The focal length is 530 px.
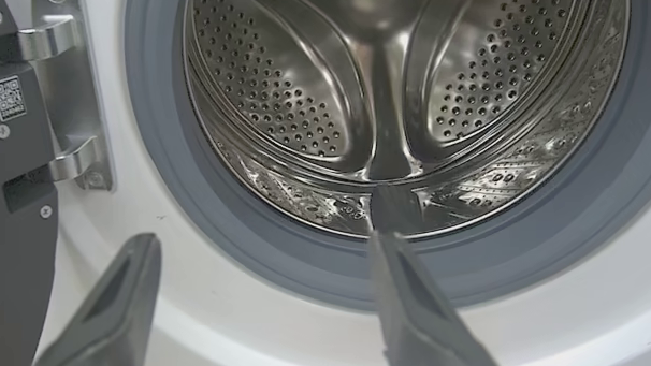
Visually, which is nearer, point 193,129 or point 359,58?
point 193,129

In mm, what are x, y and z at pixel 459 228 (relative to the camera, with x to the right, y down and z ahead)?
(109, 38, 449)

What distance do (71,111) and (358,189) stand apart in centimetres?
49.4

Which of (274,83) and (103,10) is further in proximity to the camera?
(274,83)

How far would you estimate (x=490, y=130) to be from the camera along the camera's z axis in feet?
2.46

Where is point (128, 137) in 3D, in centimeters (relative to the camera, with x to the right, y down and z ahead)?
(-13.2, -3.0, 34.7)

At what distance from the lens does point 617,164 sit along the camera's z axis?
35.0 cm

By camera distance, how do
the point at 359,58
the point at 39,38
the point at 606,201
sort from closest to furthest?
the point at 39,38, the point at 606,201, the point at 359,58

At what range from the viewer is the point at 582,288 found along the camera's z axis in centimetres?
38.4

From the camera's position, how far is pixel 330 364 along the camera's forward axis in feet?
1.41

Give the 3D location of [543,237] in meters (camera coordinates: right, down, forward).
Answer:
(0.147, 0.038, 0.373)

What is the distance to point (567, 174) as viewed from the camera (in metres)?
0.40

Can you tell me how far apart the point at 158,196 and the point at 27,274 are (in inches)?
3.99

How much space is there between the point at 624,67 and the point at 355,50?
0.39m

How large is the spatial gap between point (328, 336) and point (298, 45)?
1.374 feet

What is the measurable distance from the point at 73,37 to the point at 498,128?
1.902 feet

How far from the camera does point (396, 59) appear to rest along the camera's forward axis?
71.3 cm

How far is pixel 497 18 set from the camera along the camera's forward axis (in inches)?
27.41

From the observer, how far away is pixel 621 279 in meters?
0.38

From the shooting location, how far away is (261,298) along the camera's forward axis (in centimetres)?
40.5

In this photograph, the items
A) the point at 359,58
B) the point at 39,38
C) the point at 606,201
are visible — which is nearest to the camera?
the point at 39,38

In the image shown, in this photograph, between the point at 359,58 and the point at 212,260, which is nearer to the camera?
the point at 212,260

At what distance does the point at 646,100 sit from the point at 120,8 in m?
0.32
